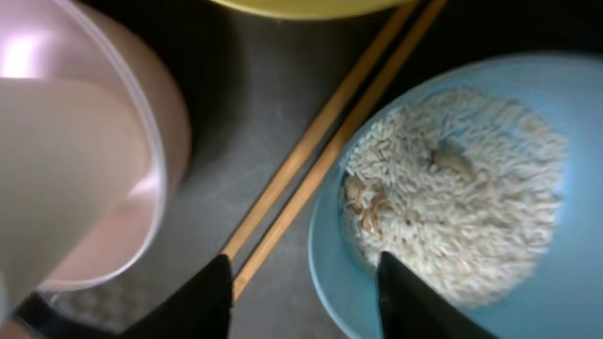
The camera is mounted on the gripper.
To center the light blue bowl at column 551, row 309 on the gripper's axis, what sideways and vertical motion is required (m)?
It's 0.12 metres to the right and 0.05 metres down in the gripper's frame.
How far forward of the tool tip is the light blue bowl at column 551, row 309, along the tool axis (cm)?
About 3 centimetres.
